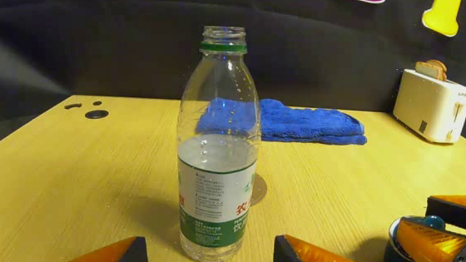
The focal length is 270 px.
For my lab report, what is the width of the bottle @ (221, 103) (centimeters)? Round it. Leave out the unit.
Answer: 6
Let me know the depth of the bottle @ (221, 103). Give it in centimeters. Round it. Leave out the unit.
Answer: 17
